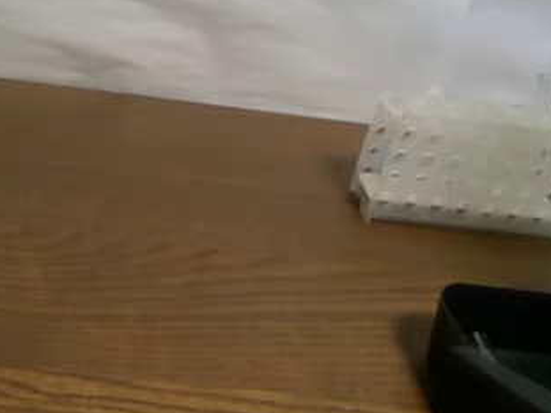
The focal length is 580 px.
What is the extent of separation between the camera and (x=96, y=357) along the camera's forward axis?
1.020 ft

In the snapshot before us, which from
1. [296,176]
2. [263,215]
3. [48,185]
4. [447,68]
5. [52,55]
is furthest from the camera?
[447,68]

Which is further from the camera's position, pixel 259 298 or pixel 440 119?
pixel 440 119

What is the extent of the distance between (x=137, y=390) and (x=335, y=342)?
129mm

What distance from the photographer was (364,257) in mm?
455

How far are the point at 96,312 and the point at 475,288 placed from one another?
0.23 metres

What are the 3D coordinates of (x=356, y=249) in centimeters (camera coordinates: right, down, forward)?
(5.9, 3.2, 46.4)

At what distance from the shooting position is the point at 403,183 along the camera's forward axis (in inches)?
19.55

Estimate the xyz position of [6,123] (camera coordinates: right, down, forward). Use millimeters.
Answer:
(-253, -78, 502)

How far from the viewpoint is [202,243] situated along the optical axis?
1.380ft

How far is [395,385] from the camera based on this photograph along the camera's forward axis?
14.00 inches

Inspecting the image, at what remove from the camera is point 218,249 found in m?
0.42

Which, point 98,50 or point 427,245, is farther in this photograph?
point 98,50

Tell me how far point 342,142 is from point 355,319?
0.27 metres

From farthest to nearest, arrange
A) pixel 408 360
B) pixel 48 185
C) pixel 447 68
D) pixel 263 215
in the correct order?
1. pixel 447 68
2. pixel 263 215
3. pixel 48 185
4. pixel 408 360

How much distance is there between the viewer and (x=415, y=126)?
47.0 centimetres

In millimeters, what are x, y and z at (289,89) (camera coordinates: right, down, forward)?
(13, -128, 639)

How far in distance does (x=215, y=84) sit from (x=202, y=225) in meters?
0.24

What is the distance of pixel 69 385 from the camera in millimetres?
291

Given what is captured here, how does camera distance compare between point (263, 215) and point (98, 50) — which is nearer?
point (263, 215)

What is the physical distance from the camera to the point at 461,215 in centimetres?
52.0

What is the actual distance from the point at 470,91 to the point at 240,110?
24.8 centimetres

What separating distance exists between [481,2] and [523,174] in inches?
8.35
